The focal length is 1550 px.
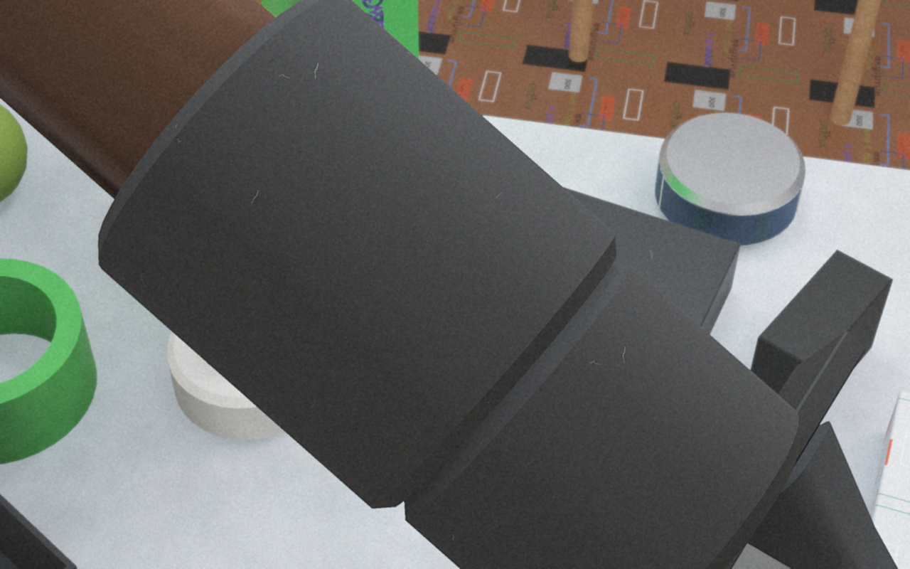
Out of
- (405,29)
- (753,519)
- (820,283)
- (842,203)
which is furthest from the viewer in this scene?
(842,203)

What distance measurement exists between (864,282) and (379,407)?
0.58 meters

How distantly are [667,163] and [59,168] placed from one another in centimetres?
36.7

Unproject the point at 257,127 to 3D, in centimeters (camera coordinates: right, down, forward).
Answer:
(-3.5, -2.8, 27.3)

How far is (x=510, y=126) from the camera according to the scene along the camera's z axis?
0.97 m

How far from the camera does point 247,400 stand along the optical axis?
0.79 meters

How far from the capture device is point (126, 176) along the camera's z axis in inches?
11.56

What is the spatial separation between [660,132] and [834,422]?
1.34 m

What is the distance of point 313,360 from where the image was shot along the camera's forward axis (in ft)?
0.91

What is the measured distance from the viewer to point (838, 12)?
2.31m

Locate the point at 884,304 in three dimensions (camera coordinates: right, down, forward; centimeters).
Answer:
(22.8, 1.0, 82.2)

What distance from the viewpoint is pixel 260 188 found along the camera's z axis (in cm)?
27.3

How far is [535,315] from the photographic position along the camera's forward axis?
0.28 m

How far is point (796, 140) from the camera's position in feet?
6.96

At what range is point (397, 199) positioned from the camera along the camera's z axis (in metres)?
0.28

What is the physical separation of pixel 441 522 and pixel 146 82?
0.321 ft

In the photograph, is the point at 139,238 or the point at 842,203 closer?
the point at 139,238

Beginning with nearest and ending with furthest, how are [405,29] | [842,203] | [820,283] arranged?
[405,29] → [820,283] → [842,203]

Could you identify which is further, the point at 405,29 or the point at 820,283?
the point at 820,283

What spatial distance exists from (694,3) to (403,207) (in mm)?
2118

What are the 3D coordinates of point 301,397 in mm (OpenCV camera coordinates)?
(-28, 21, 284)

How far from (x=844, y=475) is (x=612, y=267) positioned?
6.5cm
